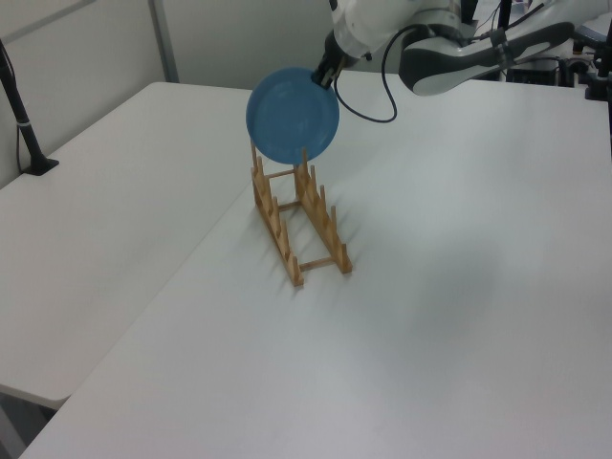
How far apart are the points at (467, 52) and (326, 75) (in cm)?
28.6
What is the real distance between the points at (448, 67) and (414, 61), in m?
0.054
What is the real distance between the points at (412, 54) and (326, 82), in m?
0.215
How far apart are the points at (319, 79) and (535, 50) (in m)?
0.383
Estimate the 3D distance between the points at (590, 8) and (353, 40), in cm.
35.5
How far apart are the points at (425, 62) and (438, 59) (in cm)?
2.1
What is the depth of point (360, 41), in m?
0.964
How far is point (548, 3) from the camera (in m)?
0.830
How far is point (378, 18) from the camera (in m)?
0.900
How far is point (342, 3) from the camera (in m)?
0.983
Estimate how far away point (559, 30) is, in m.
0.836
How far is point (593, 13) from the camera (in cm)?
84.0
